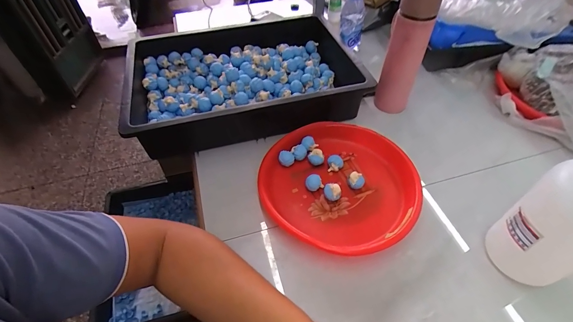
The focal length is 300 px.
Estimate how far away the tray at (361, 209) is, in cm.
50.2
